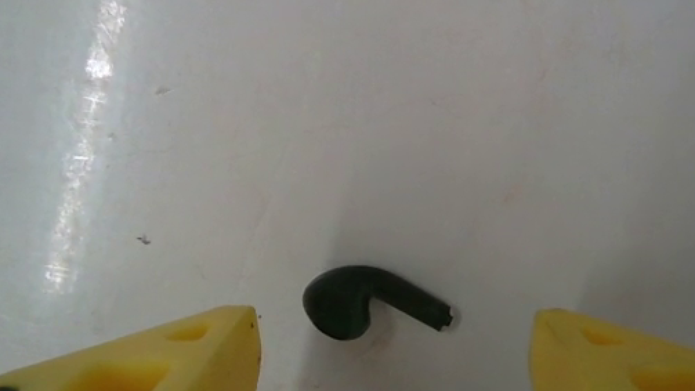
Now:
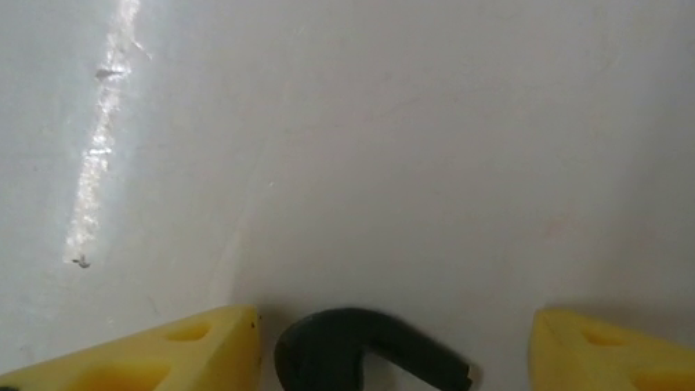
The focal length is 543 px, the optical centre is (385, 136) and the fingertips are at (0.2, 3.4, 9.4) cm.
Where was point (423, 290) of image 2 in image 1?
[414, 248]
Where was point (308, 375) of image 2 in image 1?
[327, 319]
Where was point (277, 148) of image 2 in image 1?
[298, 144]
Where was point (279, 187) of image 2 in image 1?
[301, 174]
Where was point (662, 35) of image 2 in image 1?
[581, 52]
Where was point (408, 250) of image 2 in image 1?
[402, 218]
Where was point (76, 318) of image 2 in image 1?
[139, 285]
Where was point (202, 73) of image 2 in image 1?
[237, 88]
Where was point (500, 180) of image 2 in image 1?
[469, 162]
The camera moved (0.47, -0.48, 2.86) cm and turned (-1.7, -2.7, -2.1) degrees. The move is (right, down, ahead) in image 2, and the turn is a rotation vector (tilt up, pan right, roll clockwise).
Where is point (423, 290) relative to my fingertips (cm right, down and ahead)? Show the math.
Same point in image 1: (414, 248)
Lens distortion: small
Without the rotation = (414, 248) rotated by (1.7, 2.7, 2.1) degrees = (436, 233)
Shift in y = 233 - 290 = -57 px
Pixels from centre = 233 - 136 = 97 px
Depth = (focal length * move down - pixels from centre * move ahead) / shift = (543 * (-0.48) - 97 * 2.86) / (-57) = (-260.64 - 277.42) / (-57) = -538.06 / (-57) = 9.4 cm
Right of the camera = (x - centre x) * depth / focal length = (423 - 385) * 9.4 / 543 = 0.7 cm
Down from the camera = (y - centre y) * depth / focal length = (290 - 136) * 9.4 / 543 = 2.7 cm
From the fingertips = (right, down, depth) - fingertips = (0.7, 2.7, 9.4) - (0.2, 3.4, 9.4) = (0.5, -0.7, 0.0) cm
If I closed now, would that point be between the fingertips? yes
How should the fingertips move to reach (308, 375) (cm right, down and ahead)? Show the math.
Same point in image 1: (327, 319)
Lens distortion: small
Without the rotation = (327, 319) rotated by (1.7, 2.7, 2.1) degrees = (347, 299)
Shift in y = 299 - 375 = -76 px
Pixels from centre = 299 - 136 = 163 px
Depth = (focal length * move down - pixels from centre * move ahead) / shift = (543 * (-0.48) - 163 * 2.86) / (-76) = (-260.64 - 466.18) / (-76) = -726.82 / (-76) = 9.6 cm
Right of the camera = (x - centre x) * depth / focal length = (308 - 385) * 9.6 / 543 = -1.4 cm
Down from the camera = (y - centre y) * depth / focal length = (375 - 136) * 9.6 / 543 = 4.2 cm
From the fingertips = (right, down, depth) - fingertips = (-1.4, 4.2, 9.6) - (0.2, 3.4, 9.4) = (-1.6, 0.8, 0.2) cm
If I closed now, would that point be between the fingertips? yes
